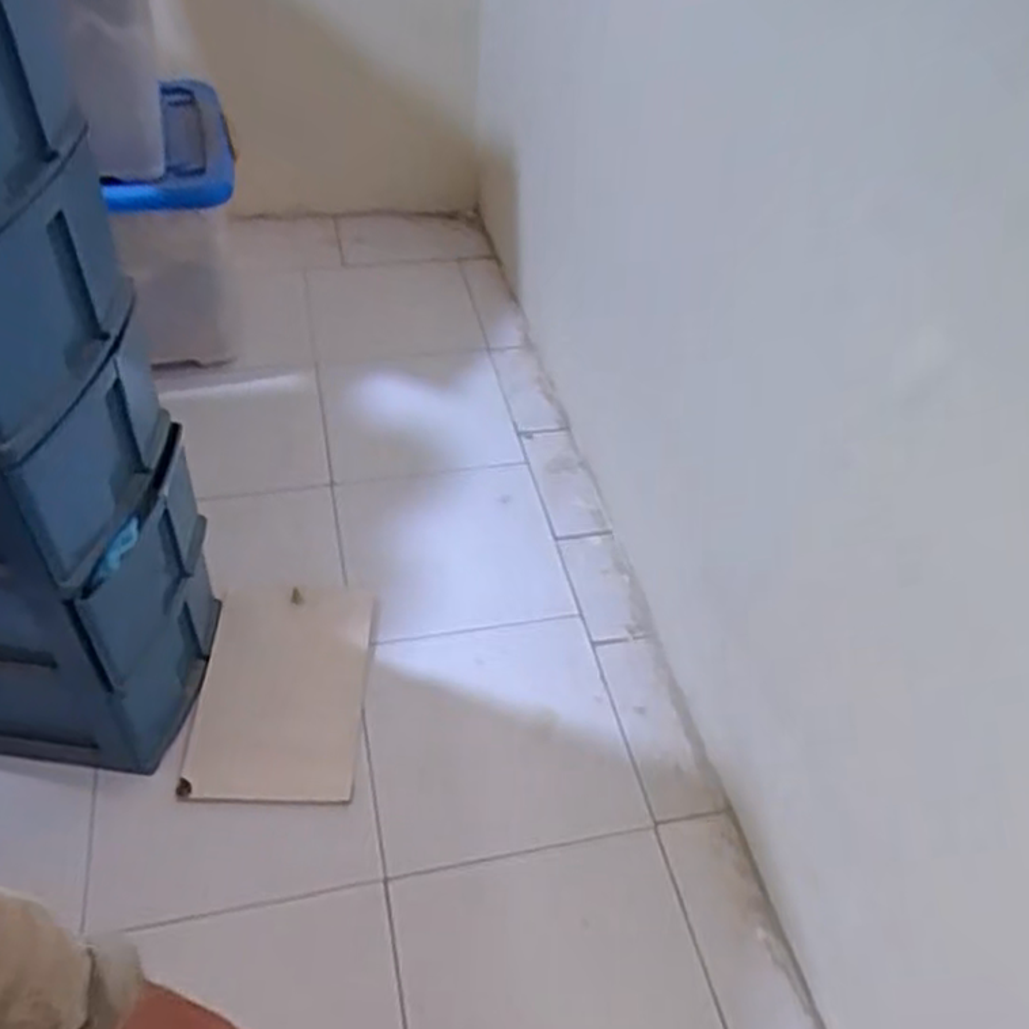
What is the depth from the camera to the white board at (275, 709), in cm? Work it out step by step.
Opposite edges: (275, 586), (275, 803)
Actual span parallel to the image plane ≈ 34.4 cm
Span in the image = 803 - 586 = 217 px
Focal length ≈ 920 px
Distance = focal length × actual span / span in the image = 920 × 34.4 / 217 = 145.8 cm
